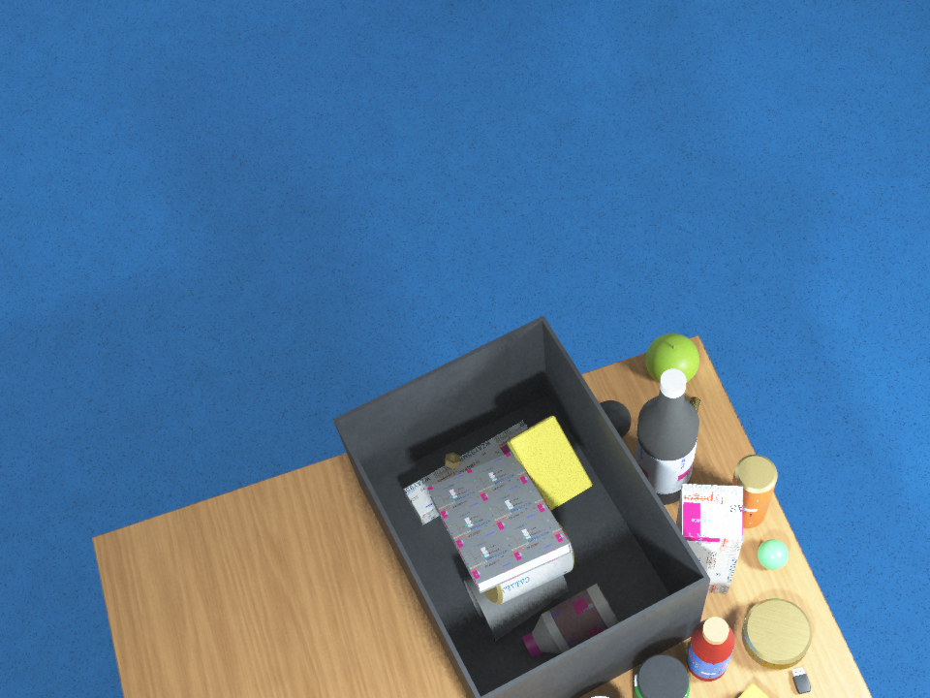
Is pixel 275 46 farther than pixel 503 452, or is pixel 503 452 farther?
pixel 275 46

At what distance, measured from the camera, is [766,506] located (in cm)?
171.6

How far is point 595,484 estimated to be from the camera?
1815mm

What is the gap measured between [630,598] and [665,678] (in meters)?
0.18

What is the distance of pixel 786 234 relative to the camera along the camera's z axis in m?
3.01

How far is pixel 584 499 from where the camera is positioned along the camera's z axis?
71.10 inches

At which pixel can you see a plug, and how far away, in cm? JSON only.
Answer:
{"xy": [801, 681], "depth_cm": 166.0}

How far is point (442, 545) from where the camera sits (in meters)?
1.79

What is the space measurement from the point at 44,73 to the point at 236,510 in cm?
199.6

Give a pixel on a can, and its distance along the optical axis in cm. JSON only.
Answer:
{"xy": [776, 633], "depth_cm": 166.5}

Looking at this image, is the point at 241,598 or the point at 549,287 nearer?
the point at 241,598

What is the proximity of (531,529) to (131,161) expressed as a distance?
2.02 m

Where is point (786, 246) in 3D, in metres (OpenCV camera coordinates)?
(0.726, -0.231, 2.990)

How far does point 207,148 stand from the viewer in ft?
10.71

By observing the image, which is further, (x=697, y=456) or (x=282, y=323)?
(x=282, y=323)

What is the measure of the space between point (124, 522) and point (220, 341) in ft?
1.51

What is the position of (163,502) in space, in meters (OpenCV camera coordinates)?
(-0.645, 0.328, 2.826)

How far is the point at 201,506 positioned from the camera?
1854 millimetres

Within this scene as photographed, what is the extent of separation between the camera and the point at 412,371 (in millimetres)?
2923
